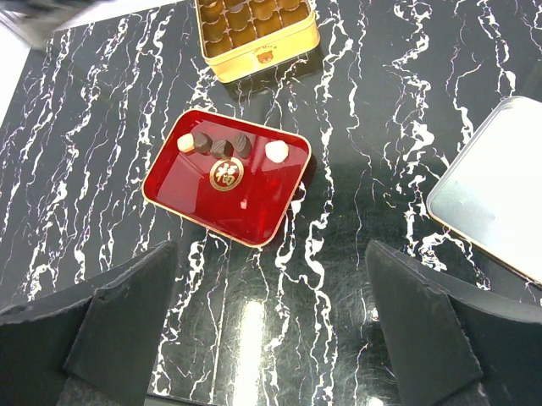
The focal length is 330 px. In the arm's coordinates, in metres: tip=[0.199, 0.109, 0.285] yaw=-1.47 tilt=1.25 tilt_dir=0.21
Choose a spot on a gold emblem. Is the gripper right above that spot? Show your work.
Gold emblem: pixel (226, 173)
Where the gripper would land: (346, 300)
Error right in the picture ≈ -0.161 m
Error up in the picture ≈ 0.188 m
Picture right, in the arm's axes = (cos(yaw), sin(yaw)) = (cos(-1.47), sin(-1.47)) = (0.101, -0.995)
Picture up, in the arm's axes = (-sin(yaw), cos(yaw)) = (0.995, 0.101)
Move = error right × picture right + error up × picture up = -0.161 × (0.101, -0.995) + 0.188 × (0.995, 0.101) = (0.171, 0.179) m
Goal = tip + move = (0.199, 0.109) + (0.171, 0.179) = (0.370, 0.288) m
Distance to move = √(0.171² + 0.179²) = 0.248 m
Lined up (within 0.02 m)? 0.248 ≥ 0.02, so no
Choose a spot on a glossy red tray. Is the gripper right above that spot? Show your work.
Glossy red tray: pixel (243, 206)
Where the gripper would land: (346, 300)
Error right in the picture ≈ -0.133 m
Error up in the picture ≈ 0.132 m
Picture right, in the arm's axes = (cos(yaw), sin(yaw)) = (cos(-1.47), sin(-1.47)) = (0.101, -0.995)
Picture up, in the arm's axes = (-sin(yaw), cos(yaw)) = (0.995, 0.101)
Move = error right × picture right + error up × picture up = -0.133 × (0.101, -0.995) + 0.132 × (0.995, 0.101) = (0.118, 0.146) m
Goal = tip + move = (0.199, 0.109) + (0.118, 0.146) = (0.317, 0.255) m
Distance to move = √(0.118² + 0.146²) = 0.188 m
Lined up (within 0.02 m)? 0.188 ≥ 0.02, so no
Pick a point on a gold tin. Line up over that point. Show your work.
Gold tin: pixel (279, 31)
Where the gripper would land: (346, 300)
Error right in the picture ≈ -0.056 m
Error up in the picture ≈ 0.377 m
Picture right, in the arm's axes = (cos(yaw), sin(yaw)) = (cos(-1.47), sin(-1.47)) = (0.101, -0.995)
Picture up, in the arm's axes = (-sin(yaw), cos(yaw)) = (0.995, 0.101)
Move = error right × picture right + error up × picture up = -0.056 × (0.101, -0.995) + 0.377 × (0.995, 0.101) = (0.369, 0.094) m
Goal = tip + move = (0.199, 0.109) + (0.369, 0.094) = (0.568, 0.203) m
Distance to move = √(0.369² + 0.094²) = 0.381 m
Lined up already (within 0.02 m)? 0.381 ≥ 0.02, so no
